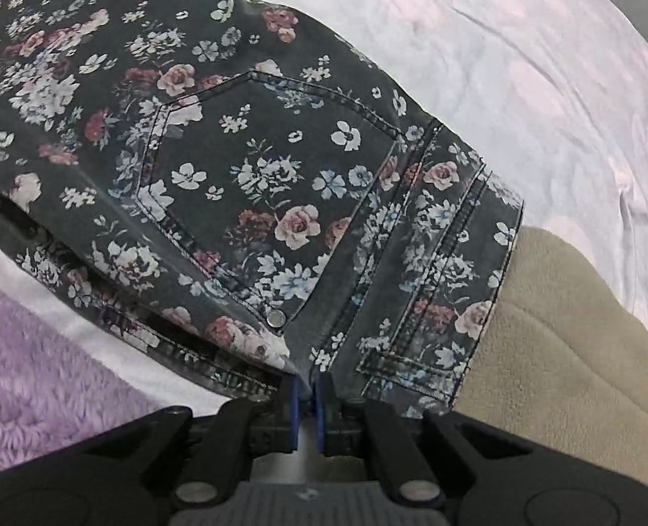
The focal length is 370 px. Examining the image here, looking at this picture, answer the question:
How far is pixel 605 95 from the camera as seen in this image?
33.7 cm

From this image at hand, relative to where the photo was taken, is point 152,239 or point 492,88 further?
point 492,88

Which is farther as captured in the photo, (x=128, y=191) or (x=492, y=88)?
(x=492, y=88)

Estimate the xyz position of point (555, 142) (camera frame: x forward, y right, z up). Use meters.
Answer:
(0.281, 0.206, 0.111)

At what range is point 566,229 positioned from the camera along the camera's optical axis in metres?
0.259

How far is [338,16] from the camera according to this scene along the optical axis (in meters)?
0.261

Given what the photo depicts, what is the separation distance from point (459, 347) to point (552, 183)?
0.656 ft

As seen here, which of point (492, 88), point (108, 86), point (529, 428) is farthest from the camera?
point (492, 88)

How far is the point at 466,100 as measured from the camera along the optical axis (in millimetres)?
265

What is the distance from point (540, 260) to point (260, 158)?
0.156 meters

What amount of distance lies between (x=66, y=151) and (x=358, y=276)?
18.3cm

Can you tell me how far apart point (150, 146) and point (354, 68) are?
127mm

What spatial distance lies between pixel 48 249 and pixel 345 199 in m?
0.157

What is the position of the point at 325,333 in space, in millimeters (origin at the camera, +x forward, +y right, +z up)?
(176, 1, -33)

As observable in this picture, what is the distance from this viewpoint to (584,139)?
29.6 centimetres

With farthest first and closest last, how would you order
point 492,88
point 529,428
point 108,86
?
point 492,88, point 108,86, point 529,428

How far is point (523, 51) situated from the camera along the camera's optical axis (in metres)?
0.308

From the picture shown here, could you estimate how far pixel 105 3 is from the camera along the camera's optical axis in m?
0.190

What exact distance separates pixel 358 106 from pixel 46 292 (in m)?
0.199

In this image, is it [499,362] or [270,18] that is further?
[270,18]

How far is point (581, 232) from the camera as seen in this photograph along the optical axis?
0.263m

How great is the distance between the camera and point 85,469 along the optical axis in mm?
52

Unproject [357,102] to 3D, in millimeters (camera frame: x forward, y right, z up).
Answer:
(205, 19, 93)
